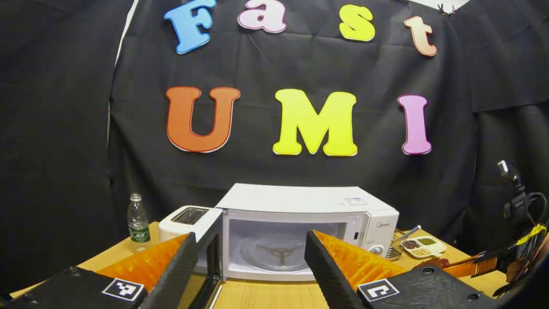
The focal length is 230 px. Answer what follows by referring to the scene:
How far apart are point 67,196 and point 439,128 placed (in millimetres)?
1558

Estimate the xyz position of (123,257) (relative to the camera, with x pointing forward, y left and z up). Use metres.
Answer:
(0.466, 0.396, -0.332)

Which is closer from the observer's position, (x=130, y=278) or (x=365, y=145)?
(x=130, y=278)

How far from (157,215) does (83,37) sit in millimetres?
883

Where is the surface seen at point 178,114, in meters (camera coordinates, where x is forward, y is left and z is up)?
(0.831, 0.377, 0.175)

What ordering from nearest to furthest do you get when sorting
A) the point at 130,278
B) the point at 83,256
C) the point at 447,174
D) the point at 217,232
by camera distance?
the point at 130,278
the point at 217,232
the point at 83,256
the point at 447,174

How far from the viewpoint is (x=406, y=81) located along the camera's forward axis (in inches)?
33.70

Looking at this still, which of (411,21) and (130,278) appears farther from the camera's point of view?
(411,21)

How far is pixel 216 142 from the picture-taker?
0.849m

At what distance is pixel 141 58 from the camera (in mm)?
786

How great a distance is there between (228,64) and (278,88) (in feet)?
0.775

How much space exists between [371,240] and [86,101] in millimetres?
1022

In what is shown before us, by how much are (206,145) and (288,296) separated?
64.9 centimetres

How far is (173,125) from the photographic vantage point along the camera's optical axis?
82.7 cm

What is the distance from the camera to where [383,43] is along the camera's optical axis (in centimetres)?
86.7

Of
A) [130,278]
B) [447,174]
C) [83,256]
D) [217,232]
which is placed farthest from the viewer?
[447,174]

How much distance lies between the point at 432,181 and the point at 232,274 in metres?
0.899

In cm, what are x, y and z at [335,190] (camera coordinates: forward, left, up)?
(64.0, -17.6, -11.9)

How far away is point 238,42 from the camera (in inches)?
33.82

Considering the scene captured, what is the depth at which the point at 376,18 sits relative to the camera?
0.867m

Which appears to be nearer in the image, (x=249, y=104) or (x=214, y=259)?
(x=214, y=259)

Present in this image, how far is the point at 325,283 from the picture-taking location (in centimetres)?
10.8

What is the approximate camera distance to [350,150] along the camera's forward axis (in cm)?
87.2
